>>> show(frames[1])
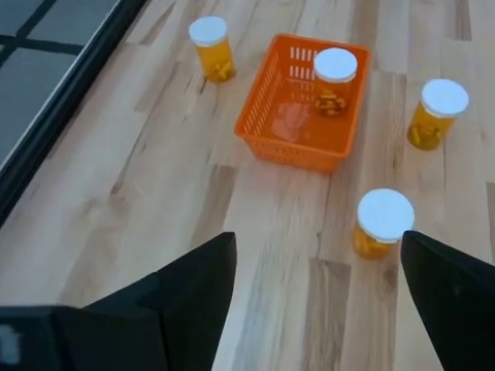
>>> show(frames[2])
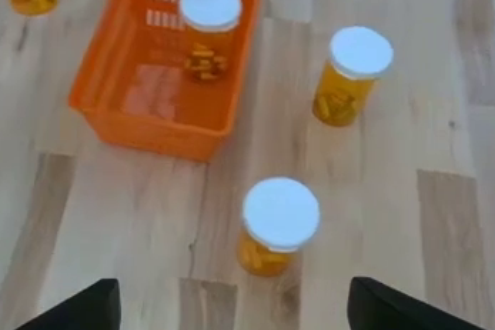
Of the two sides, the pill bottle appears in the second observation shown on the right.
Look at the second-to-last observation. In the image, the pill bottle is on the right.
